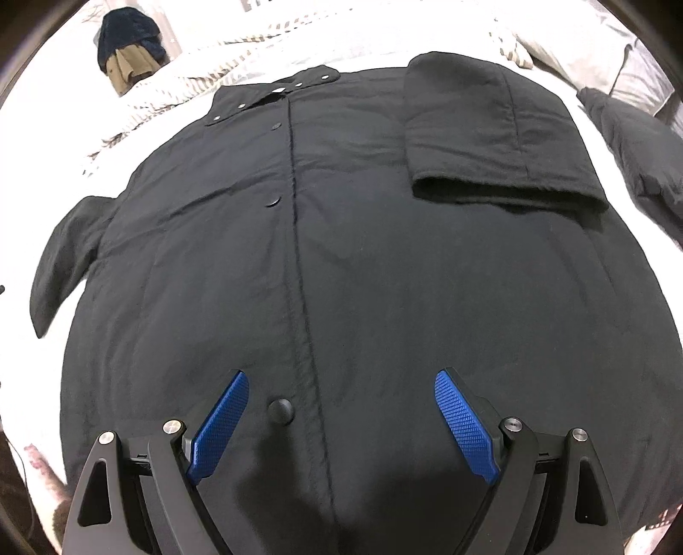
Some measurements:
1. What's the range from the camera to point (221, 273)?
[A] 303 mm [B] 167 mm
B
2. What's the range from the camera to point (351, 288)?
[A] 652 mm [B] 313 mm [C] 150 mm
C
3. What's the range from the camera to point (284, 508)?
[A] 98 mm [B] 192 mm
A
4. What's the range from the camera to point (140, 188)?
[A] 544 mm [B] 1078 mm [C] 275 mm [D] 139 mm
C
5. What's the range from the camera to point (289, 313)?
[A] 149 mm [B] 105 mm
A
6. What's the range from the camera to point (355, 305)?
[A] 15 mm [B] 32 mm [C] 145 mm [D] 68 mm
C
